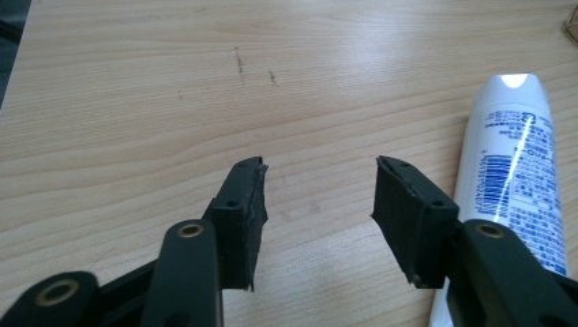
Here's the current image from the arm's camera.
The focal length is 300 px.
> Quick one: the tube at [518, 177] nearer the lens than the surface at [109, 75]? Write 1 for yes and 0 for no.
1
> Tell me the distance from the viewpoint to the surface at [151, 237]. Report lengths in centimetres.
Approximately 14.5cm.
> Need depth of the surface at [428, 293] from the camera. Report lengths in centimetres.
Somewhere near 13.8cm.
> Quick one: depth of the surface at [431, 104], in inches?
Roughly 8.0in.
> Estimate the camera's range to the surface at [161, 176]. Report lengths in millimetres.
The depth is 163mm.
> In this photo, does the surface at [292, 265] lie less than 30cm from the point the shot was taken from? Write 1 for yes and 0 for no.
1
